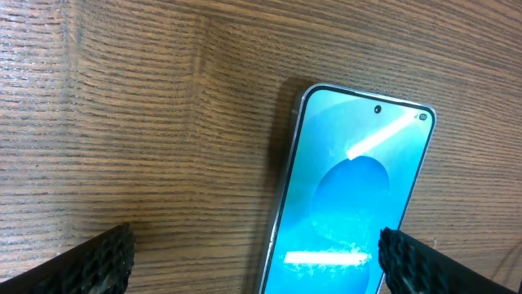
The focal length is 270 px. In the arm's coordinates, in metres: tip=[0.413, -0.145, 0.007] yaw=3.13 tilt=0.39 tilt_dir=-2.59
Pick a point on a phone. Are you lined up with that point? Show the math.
Phone: at (361, 133)
Where the gripper would land: (244, 217)
Offset right in the picture ≈ 0.048 m
Offset up in the picture ≈ 0.036 m
Picture right, in the arm's axes = (cos(yaw), sin(yaw)) = (cos(3.13), sin(3.13)) = (-1.000, 0.012)
Picture up, in the arm's axes = (-sin(yaw), cos(yaw)) = (-0.012, -1.000)
Move = offset right × picture right + offset up × picture up = 0.048 × (-1.000, 0.012) + 0.036 × (-0.012, -1.000) = (-0.048, -0.035) m
New position = tip + move = (0.413, -0.145) + (-0.048, -0.035) = (0.365, -0.180) m
Length of the move = √((-0.048)² + (-0.035)²) = 0.059 m
Lined up (within 0.02 m)? 0.059 ≥ 0.02, so no
